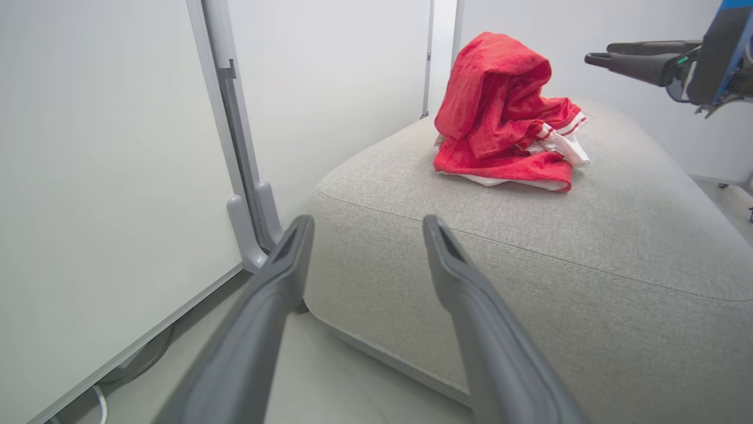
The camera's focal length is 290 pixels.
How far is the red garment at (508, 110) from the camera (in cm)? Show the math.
True span ≈ 15.1 cm
Opposite edges: (498, 177), (520, 43)
Apparent span = √((520 − 498)² + (177 − 43)²) = 136 px
Depth = focal length × true span ÷ apparent span = 290 × 15.1 ÷ 136 = 32.2 cm
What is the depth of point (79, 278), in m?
0.397
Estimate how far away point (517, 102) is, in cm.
34.7
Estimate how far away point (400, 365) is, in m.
0.433
